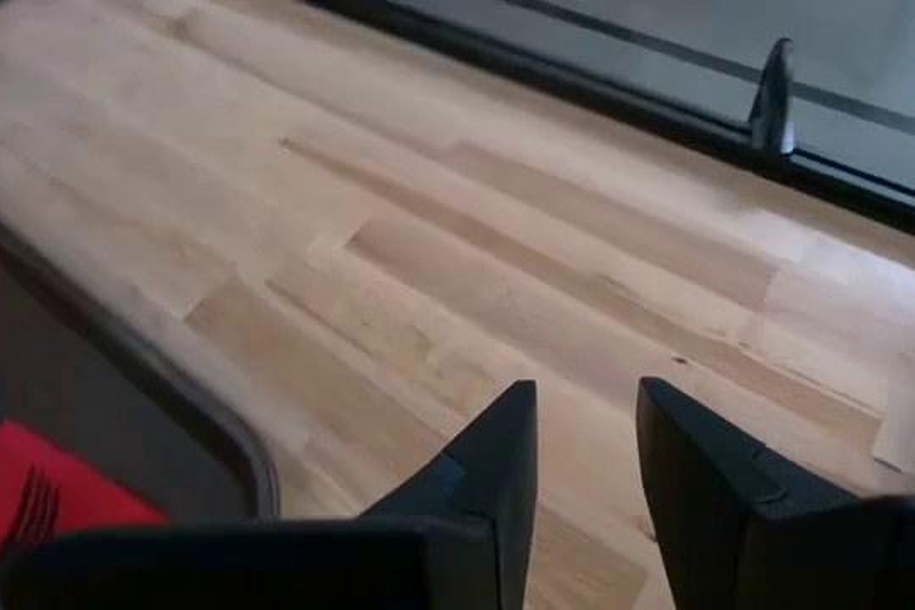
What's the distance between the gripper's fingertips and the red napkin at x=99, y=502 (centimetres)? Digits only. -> 26.3
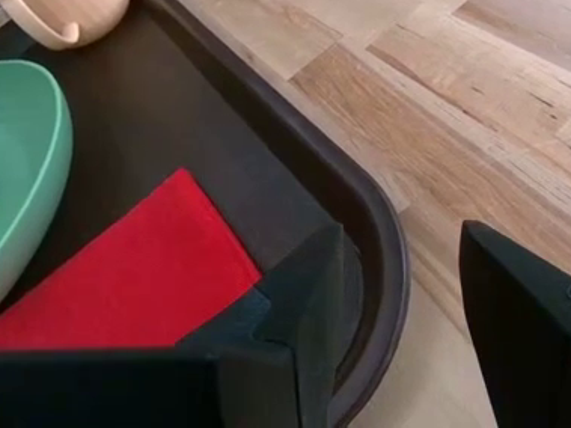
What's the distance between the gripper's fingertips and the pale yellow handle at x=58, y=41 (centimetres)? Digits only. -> 34.3
